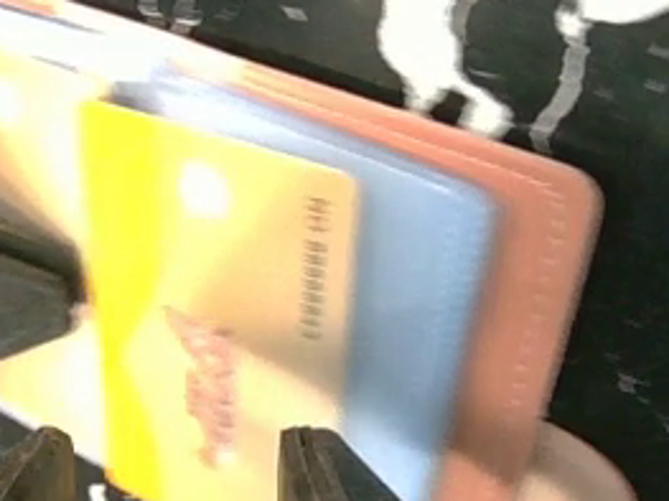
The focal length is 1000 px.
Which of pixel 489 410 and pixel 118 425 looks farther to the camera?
pixel 118 425

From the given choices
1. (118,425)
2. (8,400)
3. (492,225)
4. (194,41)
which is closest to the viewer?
(492,225)

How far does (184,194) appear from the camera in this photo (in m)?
0.165

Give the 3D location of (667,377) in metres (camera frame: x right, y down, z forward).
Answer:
(0.045, 0.017, 0.139)

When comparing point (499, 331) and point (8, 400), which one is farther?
point (8, 400)

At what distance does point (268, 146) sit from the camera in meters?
0.154

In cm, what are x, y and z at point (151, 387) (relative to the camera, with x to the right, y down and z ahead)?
(-3.5, 2.6, 18.9)

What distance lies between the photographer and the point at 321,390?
0.165 metres

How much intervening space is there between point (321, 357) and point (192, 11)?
0.059 meters

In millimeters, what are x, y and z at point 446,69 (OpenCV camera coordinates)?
(15, -24, 140)

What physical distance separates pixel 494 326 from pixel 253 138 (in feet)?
0.151

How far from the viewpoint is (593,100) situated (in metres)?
0.130

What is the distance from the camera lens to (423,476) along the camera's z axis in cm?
16.1

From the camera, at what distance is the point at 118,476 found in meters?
0.202

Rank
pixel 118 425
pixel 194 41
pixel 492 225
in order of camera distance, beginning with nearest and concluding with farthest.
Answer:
pixel 492 225
pixel 194 41
pixel 118 425

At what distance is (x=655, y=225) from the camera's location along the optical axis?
0.132 m

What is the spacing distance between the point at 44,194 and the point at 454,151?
0.271 ft

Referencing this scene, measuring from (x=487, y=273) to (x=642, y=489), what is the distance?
0.039m

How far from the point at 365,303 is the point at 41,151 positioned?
69 millimetres

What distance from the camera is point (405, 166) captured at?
0.471 ft

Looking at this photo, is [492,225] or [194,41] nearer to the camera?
[492,225]

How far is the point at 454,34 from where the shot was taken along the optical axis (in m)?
0.138
